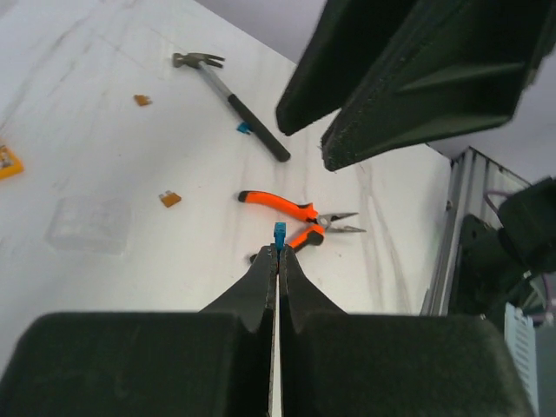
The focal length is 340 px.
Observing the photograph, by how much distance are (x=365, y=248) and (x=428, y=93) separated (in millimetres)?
314

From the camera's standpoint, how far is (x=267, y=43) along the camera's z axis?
69.1 centimetres

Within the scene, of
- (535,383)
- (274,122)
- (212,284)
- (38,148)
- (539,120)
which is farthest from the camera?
(539,120)

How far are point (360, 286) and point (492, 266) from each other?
0.612 ft

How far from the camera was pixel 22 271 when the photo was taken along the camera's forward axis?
0.923ft

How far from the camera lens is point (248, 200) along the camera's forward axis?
0.40 m

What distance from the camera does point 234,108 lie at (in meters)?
0.49

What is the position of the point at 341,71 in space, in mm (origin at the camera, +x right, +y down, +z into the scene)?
(29, -63, 154)

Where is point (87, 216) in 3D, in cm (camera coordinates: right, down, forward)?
(-18.6, 0.7, 32.9)

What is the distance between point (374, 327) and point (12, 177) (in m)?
0.40

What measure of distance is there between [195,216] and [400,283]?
0.835ft

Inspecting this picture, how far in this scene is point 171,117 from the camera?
0.45 metres

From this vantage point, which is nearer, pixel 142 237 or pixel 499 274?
pixel 142 237

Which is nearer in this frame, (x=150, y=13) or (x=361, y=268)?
(x=361, y=268)

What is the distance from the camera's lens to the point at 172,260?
13.06 inches

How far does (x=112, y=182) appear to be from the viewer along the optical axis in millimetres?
362

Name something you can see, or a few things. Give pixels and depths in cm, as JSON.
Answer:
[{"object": "blue fuse", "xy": [279, 233], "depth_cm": 14.4}]

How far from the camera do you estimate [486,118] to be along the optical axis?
0.452ft
